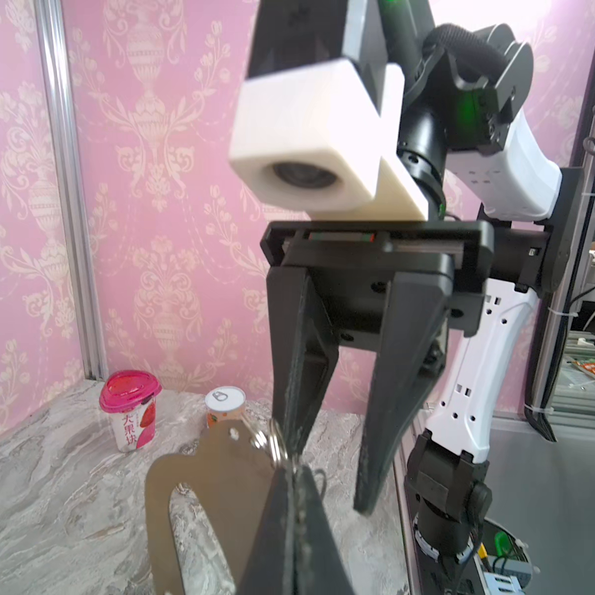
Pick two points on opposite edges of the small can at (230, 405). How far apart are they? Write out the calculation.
Actual size ≈ 6.6 cm
Edges: (207, 407), (244, 404)
Size in the image = √((244 − 207)² + (407 − 404)²) = 37 px
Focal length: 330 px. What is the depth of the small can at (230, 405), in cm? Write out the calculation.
Distance = focal length × actual size ÷ size in the image = 330 × 6.6 ÷ 37 = 58.9 cm
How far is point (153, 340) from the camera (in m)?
0.826
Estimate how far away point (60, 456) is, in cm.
57.5
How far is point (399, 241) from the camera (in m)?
0.142
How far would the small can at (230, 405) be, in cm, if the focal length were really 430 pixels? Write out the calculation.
Distance = focal length × actual size ÷ size in the image = 430 × 6.6 ÷ 37 = 76.7 cm
